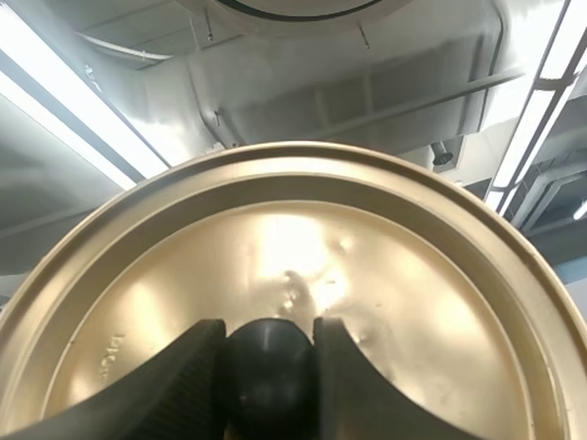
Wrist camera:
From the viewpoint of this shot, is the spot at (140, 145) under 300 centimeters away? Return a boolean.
true
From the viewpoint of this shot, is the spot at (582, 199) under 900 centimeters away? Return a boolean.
true
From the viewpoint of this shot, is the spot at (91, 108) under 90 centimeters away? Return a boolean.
false
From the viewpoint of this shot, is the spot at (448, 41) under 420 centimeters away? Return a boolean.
true
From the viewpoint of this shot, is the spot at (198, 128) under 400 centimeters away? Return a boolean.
true
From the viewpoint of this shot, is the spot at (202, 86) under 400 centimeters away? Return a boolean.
true
